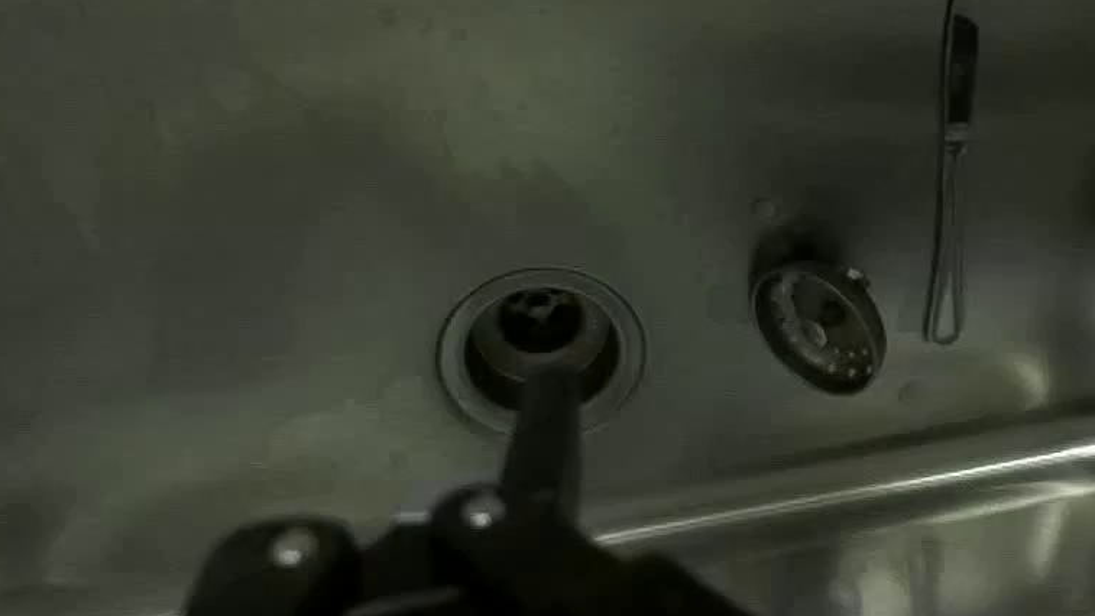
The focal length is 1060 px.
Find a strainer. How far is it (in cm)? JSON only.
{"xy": [819, 327], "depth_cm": 57.1}
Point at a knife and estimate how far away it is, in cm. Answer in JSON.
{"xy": [953, 139], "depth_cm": 55.6}
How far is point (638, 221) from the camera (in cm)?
56.5
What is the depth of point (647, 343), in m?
0.606
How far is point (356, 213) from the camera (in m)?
0.540
